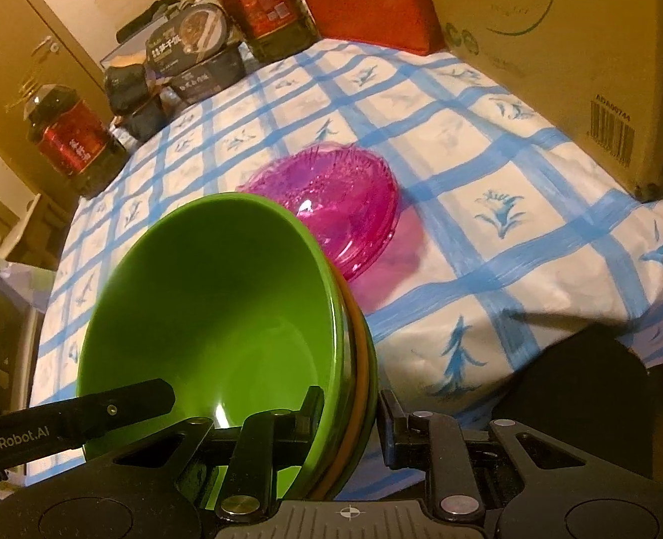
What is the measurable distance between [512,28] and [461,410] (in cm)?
38.4

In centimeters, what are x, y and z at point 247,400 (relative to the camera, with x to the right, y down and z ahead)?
(-4.2, 6.3, 17.3)

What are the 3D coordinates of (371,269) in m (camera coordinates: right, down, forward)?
(0.035, 0.000, 0.325)

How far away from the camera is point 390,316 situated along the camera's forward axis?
29.0 cm

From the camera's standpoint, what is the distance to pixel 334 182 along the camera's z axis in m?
0.383

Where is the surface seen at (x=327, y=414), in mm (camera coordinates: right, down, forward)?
(-1, 37, 91)

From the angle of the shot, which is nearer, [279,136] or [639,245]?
[639,245]

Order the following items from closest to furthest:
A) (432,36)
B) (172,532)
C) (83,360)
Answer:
(172,532) < (83,360) < (432,36)

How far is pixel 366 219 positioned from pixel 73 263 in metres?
0.613

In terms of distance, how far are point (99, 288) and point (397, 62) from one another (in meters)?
0.584

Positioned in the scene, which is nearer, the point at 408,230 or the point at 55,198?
the point at 408,230

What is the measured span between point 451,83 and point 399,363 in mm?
381

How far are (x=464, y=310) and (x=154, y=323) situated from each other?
0.204 m

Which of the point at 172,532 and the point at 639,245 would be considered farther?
the point at 639,245

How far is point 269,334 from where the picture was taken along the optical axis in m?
0.180

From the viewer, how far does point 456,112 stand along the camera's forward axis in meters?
0.394

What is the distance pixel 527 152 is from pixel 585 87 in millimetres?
94

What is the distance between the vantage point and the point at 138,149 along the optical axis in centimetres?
78.1

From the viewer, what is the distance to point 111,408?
0.127 m

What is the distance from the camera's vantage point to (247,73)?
759mm

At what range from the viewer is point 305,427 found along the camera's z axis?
96mm

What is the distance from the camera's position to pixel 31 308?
3.058 feet

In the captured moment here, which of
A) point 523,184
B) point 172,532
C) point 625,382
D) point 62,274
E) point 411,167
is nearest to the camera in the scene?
point 172,532
